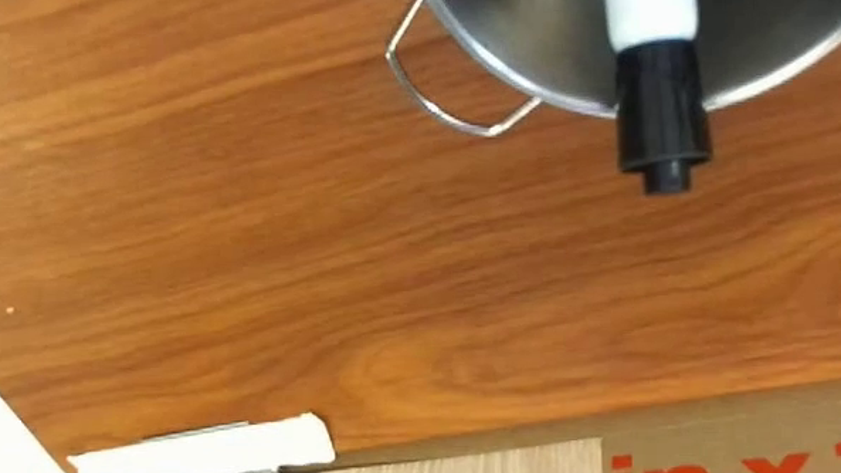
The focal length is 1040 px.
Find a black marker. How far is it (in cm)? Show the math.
Location: (647, 147)
Edge pixels: (609, 36), (697, 28)
Size in pixels = √((697 − 609)² + (36 − 28)²) = 88 px
True size ≈ 1.5 cm
Distance from the camera = focal length × true size / size in pixels = 1040 × 1.5 / 88 = 17.7 cm
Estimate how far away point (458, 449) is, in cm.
38.3
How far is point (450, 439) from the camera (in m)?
0.383
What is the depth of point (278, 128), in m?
0.299
